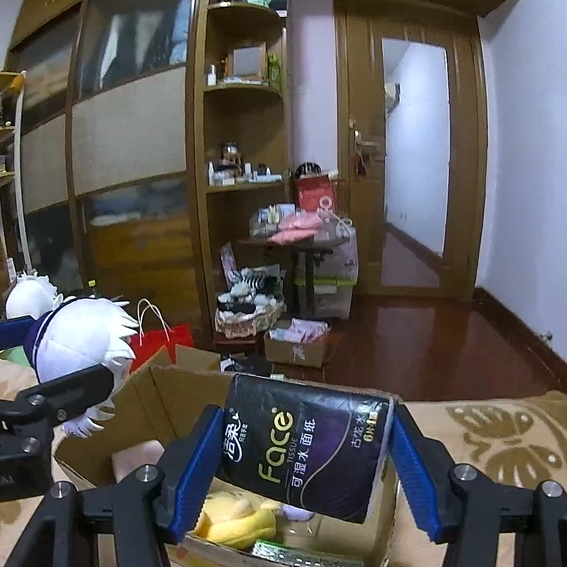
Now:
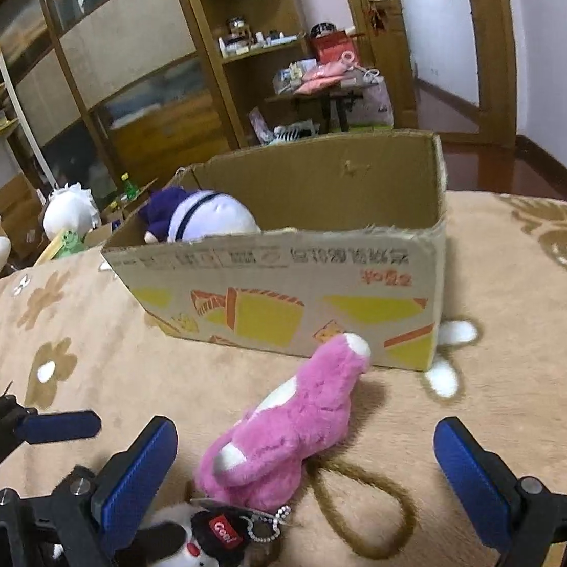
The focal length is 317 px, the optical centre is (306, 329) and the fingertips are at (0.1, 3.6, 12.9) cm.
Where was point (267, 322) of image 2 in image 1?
out of view
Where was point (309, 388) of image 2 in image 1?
out of view
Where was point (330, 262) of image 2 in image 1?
out of view
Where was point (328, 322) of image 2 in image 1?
out of view
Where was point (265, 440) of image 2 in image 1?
out of view
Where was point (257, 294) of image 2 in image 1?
[207, 560]
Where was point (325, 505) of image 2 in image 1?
out of view
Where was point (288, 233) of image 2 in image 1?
[241, 555]
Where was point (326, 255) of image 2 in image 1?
out of view
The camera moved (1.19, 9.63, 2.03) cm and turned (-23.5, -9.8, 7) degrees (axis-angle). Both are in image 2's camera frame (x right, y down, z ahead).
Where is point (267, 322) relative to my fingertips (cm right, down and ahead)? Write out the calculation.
Match in image 1: out of view, so can't triangulate
Depth by eye ≈ 20.8 cm
Right of the camera = (x − centre x) × depth ÷ focal length = (267 − 306) × 20.8 ÷ 317 = -2.6 cm
Down from the camera = (y − centre y) × depth ÷ focal length = (322 − 329) × 20.8 ÷ 317 = -0.5 cm
Offset = (right, down, depth) − fingertips = (-2.6, -0.5, 20.8) − (0.1, 3.6, 12.9) = (-2.7, -4.1, 7.9) cm
Would closing now pinch that exact spot? no
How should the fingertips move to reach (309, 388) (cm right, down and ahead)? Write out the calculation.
Match in image 1: out of view, so can't triangulate
Depth by eye ≈ 15.4 cm
Right of the camera = (x − centre x) × depth ÷ focal length = (309 − 306) × 15.4 ÷ 317 = 0.1 cm
Down from the camera = (y − centre y) × depth ÷ focal length = (388 − 329) × 15.4 ÷ 317 = 2.9 cm
Offset = (right, down, depth) − fingertips = (0.1, 2.9, 15.4) − (0.1, 3.6, 12.9) = (0.0, -0.7, 2.5) cm
Would closing now pinch that exact spot? no
